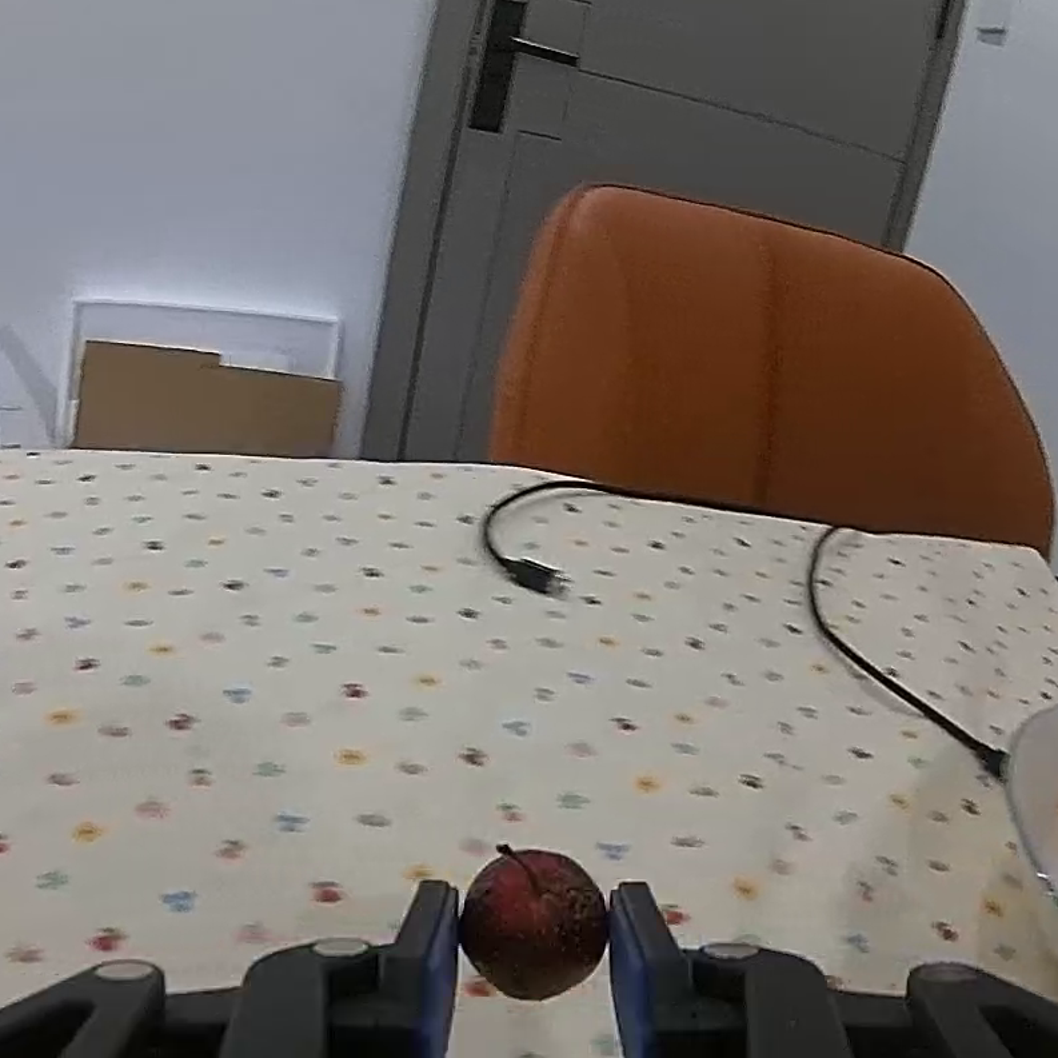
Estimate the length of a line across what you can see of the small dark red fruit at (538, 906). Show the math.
True size ≈ 2.3 cm
Edges: (518, 1000), (551, 851)
Size in the image = √((551 − 518)² + (1000 − 851)²) = 153 px
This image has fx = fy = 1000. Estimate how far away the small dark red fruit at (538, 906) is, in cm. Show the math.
Distance from the camera = focal length × true size / size in the image = 1000 × 2.3 / 153 = 15.0 cm
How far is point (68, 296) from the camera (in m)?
1.435
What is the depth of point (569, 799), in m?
0.288
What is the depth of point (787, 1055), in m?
0.081
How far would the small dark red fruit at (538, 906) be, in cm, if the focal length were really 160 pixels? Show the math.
Distance from the camera = focal length × true size / size in the image = 160 × 2.3 / 153 = 2.4 cm
